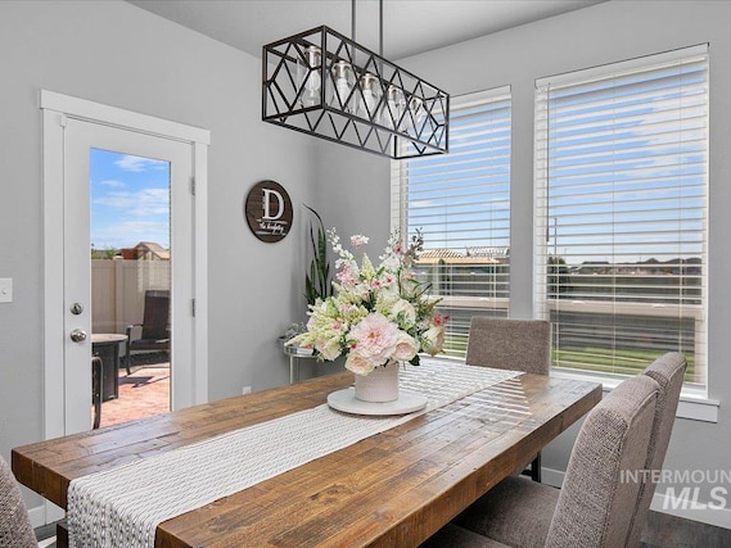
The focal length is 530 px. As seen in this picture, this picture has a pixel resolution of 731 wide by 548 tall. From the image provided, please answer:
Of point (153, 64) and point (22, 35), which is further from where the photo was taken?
point (153, 64)

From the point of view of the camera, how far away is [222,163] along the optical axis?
3.48 meters

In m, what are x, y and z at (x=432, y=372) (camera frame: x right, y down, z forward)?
(0.31, 0.46, 2.44)

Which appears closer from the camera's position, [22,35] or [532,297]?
[22,35]

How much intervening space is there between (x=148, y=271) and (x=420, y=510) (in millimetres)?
2482

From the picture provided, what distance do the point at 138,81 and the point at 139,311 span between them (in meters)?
1.31

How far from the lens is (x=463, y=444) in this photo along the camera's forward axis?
1.46m

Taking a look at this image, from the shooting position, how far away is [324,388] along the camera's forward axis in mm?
2130

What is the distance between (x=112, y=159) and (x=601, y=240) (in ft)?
8.99

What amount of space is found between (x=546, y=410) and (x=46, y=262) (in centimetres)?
239

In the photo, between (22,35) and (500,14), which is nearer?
(22,35)

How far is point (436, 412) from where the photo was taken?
177 cm

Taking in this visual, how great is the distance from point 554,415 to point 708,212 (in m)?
1.55

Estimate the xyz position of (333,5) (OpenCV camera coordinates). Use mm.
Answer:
(-178, -1486, 2932)

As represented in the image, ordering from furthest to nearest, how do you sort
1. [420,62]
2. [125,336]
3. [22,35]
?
[420,62] → [125,336] → [22,35]

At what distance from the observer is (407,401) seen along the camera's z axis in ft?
5.94

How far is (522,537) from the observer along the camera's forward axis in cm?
156

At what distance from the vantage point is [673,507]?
2.71m

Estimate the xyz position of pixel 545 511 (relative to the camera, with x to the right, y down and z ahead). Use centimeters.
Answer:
(55, 73, 163)

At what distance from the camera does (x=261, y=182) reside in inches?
147

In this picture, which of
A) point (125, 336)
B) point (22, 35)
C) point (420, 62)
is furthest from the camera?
point (420, 62)

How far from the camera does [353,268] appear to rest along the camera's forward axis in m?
1.73

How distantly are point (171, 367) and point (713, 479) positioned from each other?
2987 mm
